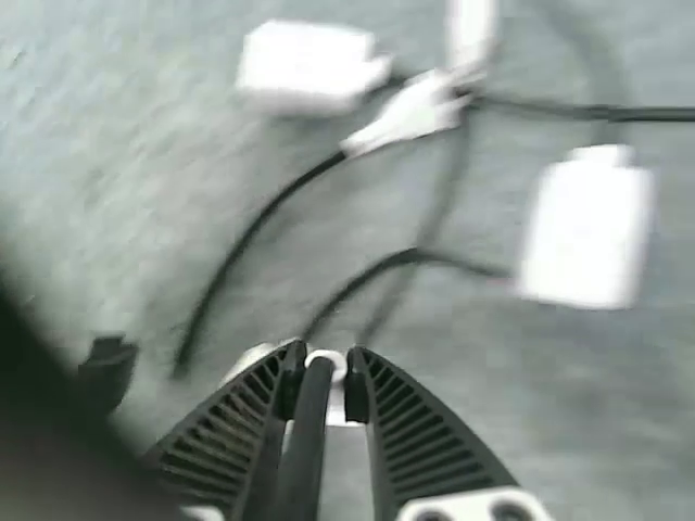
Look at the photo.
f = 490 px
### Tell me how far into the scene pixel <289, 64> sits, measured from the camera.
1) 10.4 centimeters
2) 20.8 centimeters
2

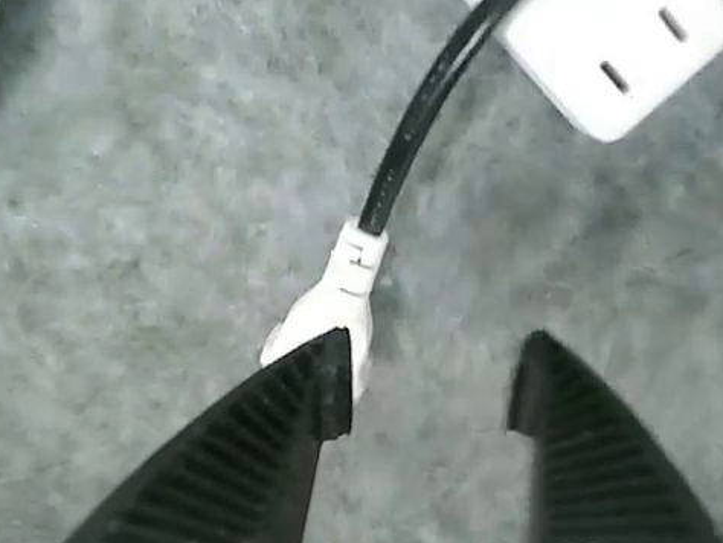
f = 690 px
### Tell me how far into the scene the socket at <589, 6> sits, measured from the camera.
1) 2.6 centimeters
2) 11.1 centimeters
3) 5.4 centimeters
2

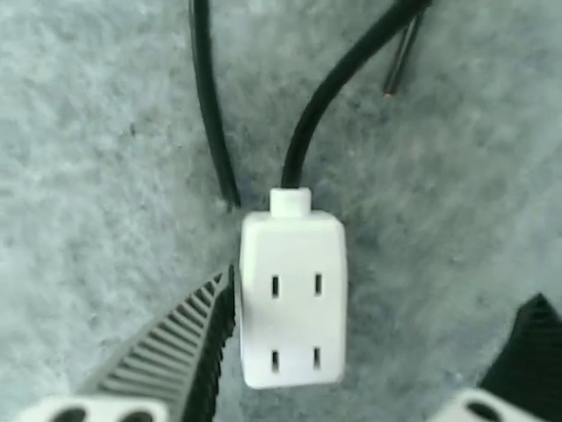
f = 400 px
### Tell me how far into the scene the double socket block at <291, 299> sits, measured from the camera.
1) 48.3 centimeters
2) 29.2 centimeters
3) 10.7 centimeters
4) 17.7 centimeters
3

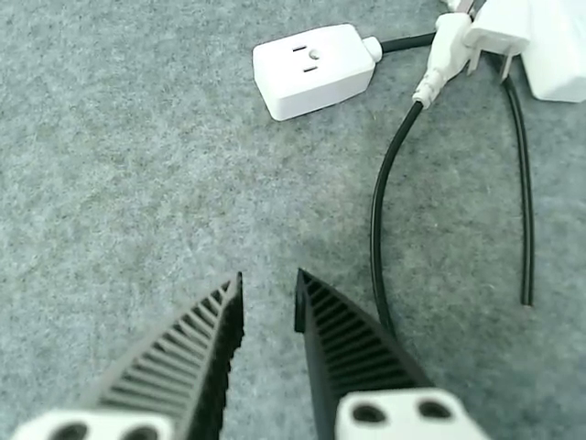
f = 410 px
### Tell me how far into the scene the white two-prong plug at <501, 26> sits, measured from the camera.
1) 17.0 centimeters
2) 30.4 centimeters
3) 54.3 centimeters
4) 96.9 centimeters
1

